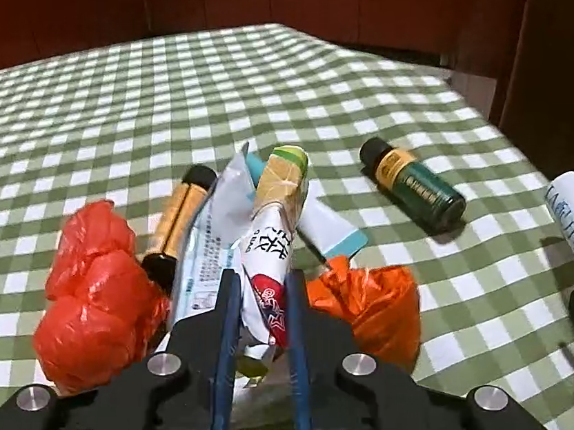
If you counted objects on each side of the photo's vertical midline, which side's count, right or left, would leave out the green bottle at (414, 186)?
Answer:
left
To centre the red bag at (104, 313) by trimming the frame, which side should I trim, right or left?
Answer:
right
